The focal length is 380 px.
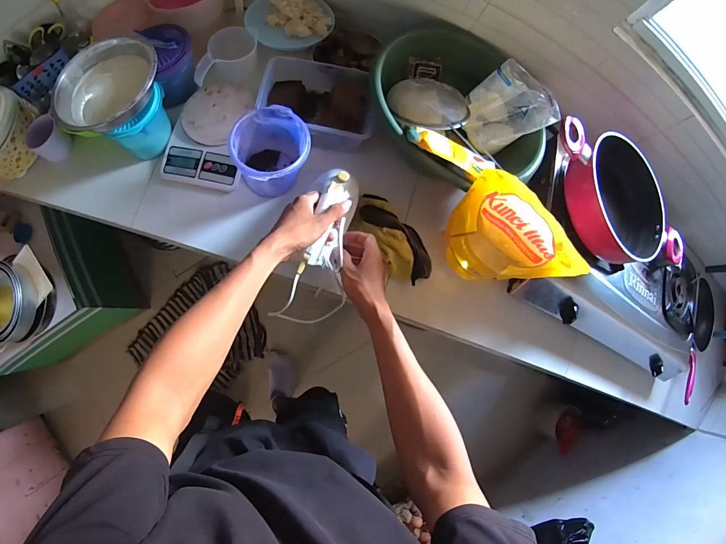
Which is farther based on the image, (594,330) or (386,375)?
(594,330)

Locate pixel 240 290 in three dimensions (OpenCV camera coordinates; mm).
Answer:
(-138, 20, 412)

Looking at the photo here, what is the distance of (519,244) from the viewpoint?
58.5cm

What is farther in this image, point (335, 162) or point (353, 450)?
point (335, 162)

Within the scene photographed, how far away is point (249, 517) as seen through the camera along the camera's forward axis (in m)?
0.257

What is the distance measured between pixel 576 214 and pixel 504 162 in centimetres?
17.7

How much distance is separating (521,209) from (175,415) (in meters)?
0.529

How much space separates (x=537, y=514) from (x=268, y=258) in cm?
135.8

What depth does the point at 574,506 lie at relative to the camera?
1057 millimetres

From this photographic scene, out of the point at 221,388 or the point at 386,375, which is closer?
the point at 386,375

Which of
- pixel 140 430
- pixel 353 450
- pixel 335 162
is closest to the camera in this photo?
pixel 140 430

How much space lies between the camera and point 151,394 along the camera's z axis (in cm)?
27.8

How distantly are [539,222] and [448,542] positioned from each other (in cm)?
44.4

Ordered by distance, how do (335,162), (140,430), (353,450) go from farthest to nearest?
1. (335,162)
2. (353,450)
3. (140,430)

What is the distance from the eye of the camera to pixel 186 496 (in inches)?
10.77

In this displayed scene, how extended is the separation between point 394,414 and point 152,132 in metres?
0.610

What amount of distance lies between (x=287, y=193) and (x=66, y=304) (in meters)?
0.589

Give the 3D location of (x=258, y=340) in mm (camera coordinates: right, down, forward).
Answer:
(-379, 251, 1331)

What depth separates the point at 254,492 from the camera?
328 millimetres

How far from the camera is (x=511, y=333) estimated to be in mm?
739

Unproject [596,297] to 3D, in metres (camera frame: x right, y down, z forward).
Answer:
(0.515, 0.040, 0.711)

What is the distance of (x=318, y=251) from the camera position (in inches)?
22.43

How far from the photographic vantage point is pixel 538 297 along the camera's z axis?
0.718 meters
